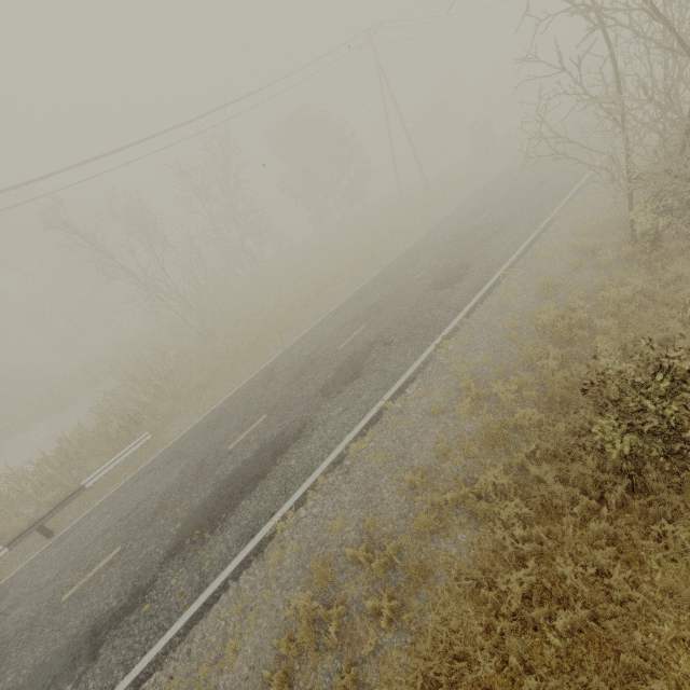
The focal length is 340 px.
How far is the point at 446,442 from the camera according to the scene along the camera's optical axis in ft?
25.0

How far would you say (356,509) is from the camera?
725 cm

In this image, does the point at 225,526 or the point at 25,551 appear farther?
the point at 25,551

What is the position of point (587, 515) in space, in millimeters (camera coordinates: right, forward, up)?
(3845, 5480, -2715)

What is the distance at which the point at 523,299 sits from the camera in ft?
35.2

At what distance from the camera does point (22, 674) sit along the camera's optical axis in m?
7.29

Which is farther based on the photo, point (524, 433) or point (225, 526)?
point (225, 526)

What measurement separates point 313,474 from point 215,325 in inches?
737

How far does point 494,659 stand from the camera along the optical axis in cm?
436

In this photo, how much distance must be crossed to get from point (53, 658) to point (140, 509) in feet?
11.3

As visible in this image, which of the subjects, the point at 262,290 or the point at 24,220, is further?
the point at 24,220

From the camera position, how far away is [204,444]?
11664mm

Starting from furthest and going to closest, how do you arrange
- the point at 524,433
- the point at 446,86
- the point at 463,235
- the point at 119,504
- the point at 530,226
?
the point at 446,86 → the point at 463,235 → the point at 530,226 → the point at 119,504 → the point at 524,433

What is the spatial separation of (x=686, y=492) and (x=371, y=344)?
846 cm

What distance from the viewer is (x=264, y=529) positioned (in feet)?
25.2

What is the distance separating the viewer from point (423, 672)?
189 inches

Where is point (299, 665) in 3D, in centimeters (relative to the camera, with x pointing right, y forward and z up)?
(-72, 540, -502)

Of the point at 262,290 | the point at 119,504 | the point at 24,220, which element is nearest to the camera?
the point at 119,504

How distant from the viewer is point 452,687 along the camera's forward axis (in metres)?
4.58

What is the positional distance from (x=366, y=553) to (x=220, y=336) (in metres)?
18.3

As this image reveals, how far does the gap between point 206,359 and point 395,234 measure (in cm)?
1422

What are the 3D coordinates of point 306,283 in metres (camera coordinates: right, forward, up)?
(-2.52, 22.73, 4.09)
